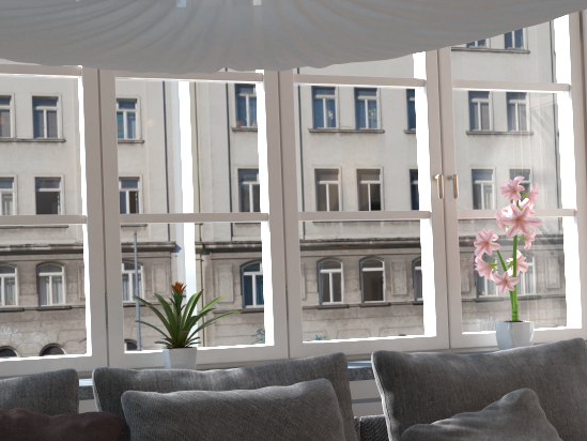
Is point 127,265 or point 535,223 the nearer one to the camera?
point 535,223

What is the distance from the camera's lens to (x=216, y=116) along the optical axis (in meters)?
54.7

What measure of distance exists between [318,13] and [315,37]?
8 centimetres

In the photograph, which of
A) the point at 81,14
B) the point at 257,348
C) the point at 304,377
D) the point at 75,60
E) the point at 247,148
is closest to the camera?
the point at 81,14

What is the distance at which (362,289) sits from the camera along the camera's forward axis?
52.9 meters

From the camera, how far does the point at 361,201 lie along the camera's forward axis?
175 feet

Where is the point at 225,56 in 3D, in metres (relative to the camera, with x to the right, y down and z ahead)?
(-0.10, -0.24, 1.38)

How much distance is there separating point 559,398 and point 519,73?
51354 millimetres

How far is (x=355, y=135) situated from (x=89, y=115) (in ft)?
167

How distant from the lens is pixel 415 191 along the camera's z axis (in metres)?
53.0

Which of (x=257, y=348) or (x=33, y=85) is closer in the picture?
(x=257, y=348)

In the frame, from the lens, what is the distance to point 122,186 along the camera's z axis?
187ft

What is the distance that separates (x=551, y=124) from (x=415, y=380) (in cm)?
5108

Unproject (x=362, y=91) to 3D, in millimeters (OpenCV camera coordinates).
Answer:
(3871, -7216, 53881)

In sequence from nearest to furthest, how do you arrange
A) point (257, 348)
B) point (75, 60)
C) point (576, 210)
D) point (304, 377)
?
1. point (75, 60)
2. point (304, 377)
3. point (257, 348)
4. point (576, 210)

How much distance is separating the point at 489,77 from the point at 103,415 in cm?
5208

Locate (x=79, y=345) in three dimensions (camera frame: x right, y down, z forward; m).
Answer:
(-12.85, 7.48, 55.90)

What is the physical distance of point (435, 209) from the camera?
3837mm

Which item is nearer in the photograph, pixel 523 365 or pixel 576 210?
pixel 523 365

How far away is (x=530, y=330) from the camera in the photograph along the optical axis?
3714 mm

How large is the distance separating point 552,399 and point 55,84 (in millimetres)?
56768

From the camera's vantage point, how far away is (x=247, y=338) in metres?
53.4

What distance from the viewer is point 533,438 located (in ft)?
9.52
